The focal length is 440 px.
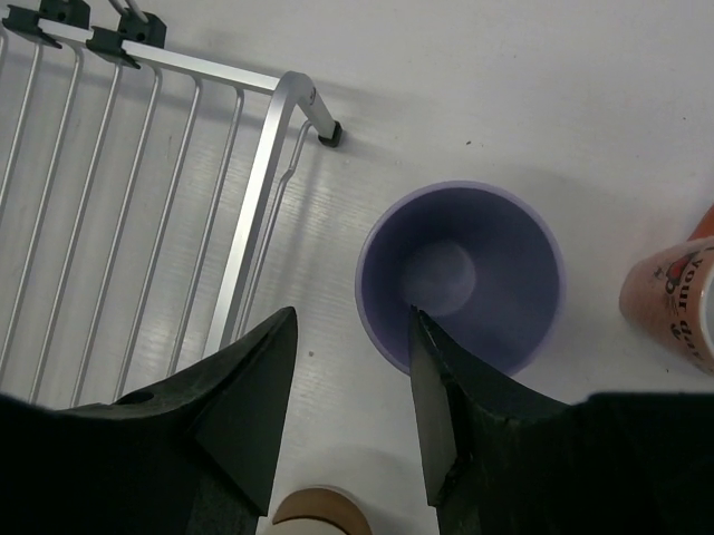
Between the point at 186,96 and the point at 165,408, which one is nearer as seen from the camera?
the point at 165,408

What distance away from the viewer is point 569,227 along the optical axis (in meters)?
0.262

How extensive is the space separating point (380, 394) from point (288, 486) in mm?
85

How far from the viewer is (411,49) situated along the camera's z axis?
10.60 inches

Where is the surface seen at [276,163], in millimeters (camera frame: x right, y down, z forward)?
(-38, -42, 183)

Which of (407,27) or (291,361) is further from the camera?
(407,27)

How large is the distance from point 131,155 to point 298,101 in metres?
0.146

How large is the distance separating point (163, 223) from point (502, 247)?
0.209 metres

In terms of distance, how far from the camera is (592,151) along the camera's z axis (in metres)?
0.261

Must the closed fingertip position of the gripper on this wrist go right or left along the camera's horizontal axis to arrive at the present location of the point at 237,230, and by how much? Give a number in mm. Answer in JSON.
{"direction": "left", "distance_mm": 48}

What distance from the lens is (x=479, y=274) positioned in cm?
23.0

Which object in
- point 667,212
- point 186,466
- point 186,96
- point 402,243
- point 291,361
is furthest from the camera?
point 186,96

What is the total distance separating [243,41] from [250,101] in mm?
39

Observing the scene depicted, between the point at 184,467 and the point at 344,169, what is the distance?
8.99 inches

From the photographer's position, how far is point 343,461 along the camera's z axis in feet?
0.897

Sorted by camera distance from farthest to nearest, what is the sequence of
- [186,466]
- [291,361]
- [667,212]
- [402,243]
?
[667,212]
[402,243]
[291,361]
[186,466]

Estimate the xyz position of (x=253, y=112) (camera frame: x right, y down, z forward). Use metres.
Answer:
(-0.071, -0.097, 0.277)

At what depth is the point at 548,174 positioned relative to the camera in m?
0.263

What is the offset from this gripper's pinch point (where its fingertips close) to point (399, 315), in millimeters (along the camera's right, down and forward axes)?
(21, 6, 60)

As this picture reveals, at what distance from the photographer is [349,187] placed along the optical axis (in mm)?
272

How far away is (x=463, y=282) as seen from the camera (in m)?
0.238

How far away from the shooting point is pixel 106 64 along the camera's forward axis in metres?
0.284

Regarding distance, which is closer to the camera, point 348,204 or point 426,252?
point 426,252

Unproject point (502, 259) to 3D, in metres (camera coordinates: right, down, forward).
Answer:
(0.062, -0.003, 0.200)

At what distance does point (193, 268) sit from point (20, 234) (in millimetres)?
122

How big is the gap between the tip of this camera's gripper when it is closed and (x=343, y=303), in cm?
12.4

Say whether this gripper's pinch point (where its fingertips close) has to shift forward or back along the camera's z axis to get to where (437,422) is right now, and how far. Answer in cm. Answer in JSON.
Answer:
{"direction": "back", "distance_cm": 6.3}
